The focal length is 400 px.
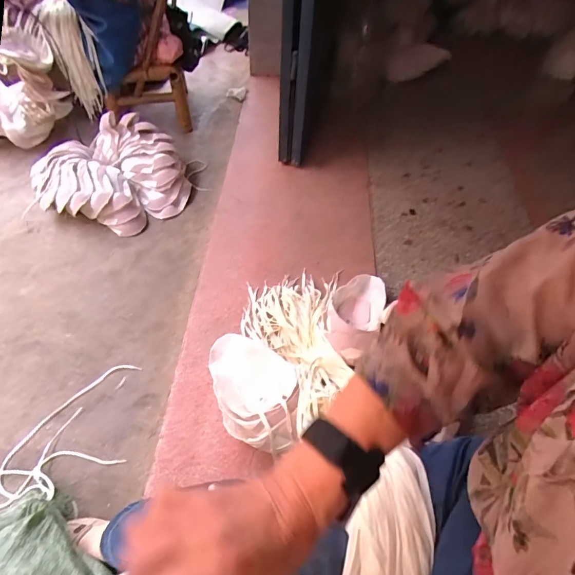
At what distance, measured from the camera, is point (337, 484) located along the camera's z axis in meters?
0.260

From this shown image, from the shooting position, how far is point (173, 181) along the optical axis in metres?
1.326

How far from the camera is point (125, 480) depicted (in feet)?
2.725

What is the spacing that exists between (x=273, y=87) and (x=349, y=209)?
2.982ft

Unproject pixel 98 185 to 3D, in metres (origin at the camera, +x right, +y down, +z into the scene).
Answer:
(-0.589, -0.319, 1.241)

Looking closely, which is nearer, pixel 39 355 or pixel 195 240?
pixel 39 355

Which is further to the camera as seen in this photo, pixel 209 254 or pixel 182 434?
pixel 209 254

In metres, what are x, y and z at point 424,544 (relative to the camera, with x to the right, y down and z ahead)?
(0.126, 0.236, 0.366)

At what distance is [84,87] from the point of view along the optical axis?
138.7 centimetres

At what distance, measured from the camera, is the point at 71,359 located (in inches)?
39.88

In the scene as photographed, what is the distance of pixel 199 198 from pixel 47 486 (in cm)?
93.4

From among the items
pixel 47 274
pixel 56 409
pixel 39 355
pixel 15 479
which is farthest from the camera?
pixel 47 274

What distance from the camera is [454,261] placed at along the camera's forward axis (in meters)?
1.221

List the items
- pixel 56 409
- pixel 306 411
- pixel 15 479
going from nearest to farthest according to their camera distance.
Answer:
pixel 306 411 → pixel 15 479 → pixel 56 409

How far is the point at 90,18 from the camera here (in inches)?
49.60

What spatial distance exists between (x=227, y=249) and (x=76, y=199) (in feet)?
1.576

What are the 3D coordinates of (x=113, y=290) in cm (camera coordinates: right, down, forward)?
(-50.0, 0.8, 114.6)

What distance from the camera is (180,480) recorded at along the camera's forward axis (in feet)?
2.693

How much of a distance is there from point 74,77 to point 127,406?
44.78 inches

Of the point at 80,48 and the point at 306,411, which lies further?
the point at 80,48

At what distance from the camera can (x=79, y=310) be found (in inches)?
43.23

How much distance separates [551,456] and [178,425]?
31.20 inches

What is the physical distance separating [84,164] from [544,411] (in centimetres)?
136.5
